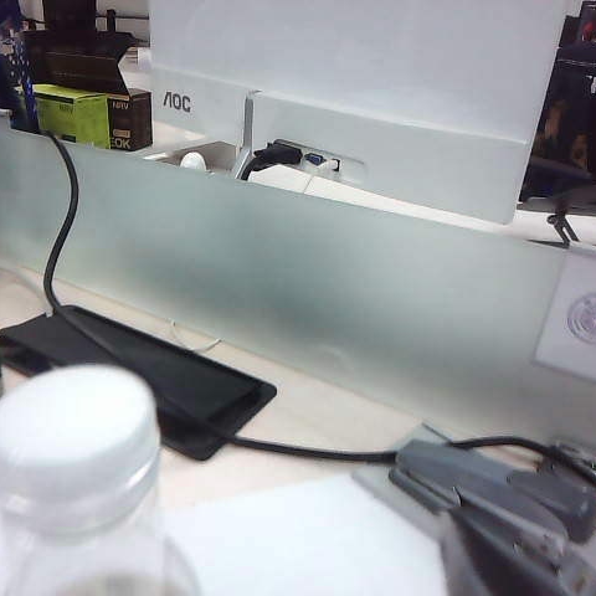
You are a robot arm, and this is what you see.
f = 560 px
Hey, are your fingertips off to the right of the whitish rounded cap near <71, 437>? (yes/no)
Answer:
yes
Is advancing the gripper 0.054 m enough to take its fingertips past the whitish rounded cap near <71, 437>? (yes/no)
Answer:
yes
